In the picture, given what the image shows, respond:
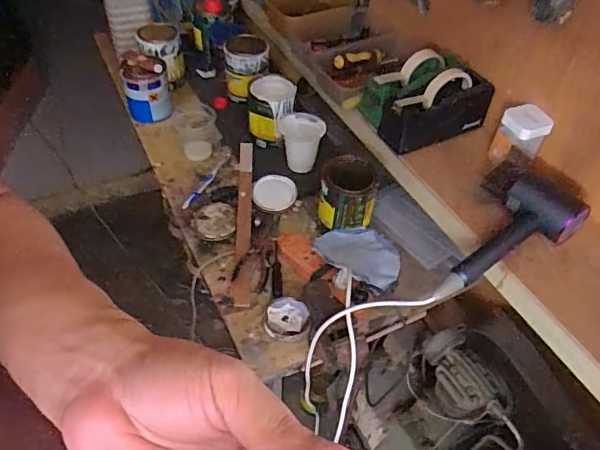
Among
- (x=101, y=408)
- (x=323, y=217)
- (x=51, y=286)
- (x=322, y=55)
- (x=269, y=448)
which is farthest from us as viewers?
(x=322, y=55)

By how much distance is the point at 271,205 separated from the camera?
0.98 m

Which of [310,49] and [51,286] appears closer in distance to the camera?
[51,286]

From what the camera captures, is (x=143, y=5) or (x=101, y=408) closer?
(x=101, y=408)

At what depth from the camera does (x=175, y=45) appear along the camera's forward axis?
116.4cm

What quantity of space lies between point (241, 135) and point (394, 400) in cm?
70.7

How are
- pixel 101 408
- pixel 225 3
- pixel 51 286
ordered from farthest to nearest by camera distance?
1. pixel 225 3
2. pixel 51 286
3. pixel 101 408

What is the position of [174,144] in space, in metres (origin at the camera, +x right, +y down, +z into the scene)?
(-0.279, -0.180, 1.081)

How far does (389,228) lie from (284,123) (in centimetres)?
30.5

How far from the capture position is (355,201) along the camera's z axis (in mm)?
849

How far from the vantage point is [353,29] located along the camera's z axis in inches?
45.91

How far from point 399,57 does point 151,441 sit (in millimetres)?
992

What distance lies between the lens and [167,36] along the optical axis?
118.4 cm

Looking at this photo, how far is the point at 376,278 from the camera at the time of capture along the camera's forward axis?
2.840 ft

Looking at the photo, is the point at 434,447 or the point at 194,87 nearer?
the point at 434,447

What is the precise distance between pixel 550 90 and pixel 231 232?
0.63 metres

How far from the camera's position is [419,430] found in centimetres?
101.8

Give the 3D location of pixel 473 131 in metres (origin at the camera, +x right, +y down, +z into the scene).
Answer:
(0.334, -0.181, 0.937)

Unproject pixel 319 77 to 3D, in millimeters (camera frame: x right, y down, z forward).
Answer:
(42, -308, 1016)

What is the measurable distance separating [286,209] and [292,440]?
81.8 cm

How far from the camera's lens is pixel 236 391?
0.19 meters

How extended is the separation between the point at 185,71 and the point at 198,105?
9.33 inches

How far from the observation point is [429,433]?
100.6cm
